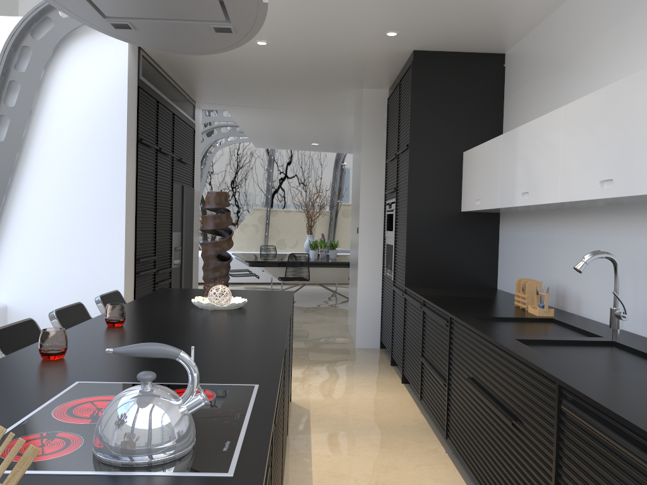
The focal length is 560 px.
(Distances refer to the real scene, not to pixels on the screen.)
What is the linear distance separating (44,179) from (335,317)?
4.75 metres

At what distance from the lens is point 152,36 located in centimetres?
176

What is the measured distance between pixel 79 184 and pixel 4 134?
2.44 ft

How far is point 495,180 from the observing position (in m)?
4.01

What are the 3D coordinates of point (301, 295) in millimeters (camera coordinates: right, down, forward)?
(-440, 1035, 10990)

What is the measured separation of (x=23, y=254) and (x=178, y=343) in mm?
3081

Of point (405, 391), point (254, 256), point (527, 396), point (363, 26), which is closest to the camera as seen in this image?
point (527, 396)

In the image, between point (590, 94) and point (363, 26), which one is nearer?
point (590, 94)

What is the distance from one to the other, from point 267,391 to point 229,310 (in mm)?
1616

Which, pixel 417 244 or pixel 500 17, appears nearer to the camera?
pixel 500 17

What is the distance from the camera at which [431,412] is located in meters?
3.81

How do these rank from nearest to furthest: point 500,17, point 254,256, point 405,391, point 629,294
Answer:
point 629,294 → point 500,17 → point 405,391 → point 254,256

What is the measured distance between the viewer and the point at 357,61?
5214 mm

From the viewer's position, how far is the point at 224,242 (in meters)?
8.07

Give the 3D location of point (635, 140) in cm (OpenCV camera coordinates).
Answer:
(129, -42, 232)

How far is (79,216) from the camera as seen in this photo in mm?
4699

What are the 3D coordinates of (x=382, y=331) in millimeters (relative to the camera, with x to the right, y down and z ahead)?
(654, 990, 6207)

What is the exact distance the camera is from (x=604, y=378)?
1946mm

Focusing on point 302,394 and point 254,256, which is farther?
point 254,256

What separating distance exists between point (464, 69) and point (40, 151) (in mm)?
3655

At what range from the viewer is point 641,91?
2287 mm

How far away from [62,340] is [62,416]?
649mm

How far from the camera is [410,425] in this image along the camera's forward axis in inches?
152
